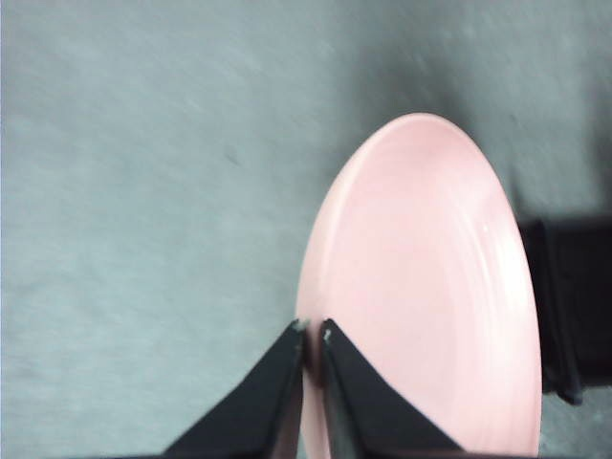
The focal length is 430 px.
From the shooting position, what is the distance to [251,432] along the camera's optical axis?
0.073m

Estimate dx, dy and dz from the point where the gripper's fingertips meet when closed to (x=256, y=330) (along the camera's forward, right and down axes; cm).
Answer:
(23.3, -4.8, 5.3)

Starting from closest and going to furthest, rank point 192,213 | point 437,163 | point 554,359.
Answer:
1. point 437,163
2. point 554,359
3. point 192,213

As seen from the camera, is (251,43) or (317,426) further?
(251,43)

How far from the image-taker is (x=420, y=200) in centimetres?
21.4

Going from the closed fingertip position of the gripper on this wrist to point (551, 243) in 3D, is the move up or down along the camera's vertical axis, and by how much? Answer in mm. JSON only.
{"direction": "up", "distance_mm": 21}

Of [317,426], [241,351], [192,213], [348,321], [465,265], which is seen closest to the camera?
[317,426]

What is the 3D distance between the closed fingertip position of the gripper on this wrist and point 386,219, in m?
0.088

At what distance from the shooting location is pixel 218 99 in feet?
1.299

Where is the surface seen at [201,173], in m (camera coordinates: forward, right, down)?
(0.387, -0.100, -0.050)

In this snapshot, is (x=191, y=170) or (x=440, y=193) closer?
(x=440, y=193)

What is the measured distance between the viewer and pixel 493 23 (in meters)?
0.364

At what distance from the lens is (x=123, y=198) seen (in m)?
0.396

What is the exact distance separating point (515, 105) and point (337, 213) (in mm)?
280

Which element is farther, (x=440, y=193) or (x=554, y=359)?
(x=554, y=359)

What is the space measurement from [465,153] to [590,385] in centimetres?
19.5

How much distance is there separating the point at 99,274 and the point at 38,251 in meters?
0.068

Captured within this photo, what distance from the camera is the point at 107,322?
379 millimetres

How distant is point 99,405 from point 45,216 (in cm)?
18.0

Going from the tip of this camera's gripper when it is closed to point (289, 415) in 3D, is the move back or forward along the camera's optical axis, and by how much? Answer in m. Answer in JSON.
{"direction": "back", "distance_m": 0.032}

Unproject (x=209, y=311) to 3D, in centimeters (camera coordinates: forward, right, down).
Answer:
(36.6, -8.7, 6.9)

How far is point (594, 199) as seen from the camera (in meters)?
0.329

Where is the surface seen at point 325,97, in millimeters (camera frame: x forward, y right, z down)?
(379, 11, -116)

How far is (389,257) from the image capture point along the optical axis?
0.200 m

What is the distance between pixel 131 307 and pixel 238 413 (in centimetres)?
33.4

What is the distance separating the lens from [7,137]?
42.9 cm

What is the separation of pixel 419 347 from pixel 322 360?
4.59 inches
